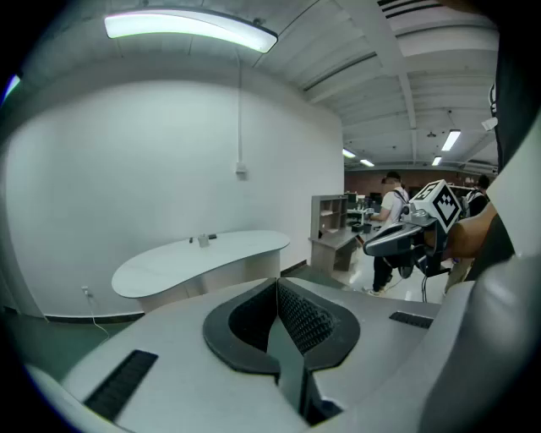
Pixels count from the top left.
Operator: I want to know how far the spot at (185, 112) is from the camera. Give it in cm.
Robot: approx. 76.5 centimetres
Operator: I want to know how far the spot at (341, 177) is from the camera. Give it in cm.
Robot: approx. 216.1 centimetres
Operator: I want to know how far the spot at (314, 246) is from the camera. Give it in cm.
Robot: approx. 184.3 centimetres
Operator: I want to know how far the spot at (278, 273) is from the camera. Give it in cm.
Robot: approx. 104.2 centimetres
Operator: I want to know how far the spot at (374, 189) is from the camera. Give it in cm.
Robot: approx. 466.2 centimetres
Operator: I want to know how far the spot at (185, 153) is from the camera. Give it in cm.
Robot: approx. 85.2 centimetres
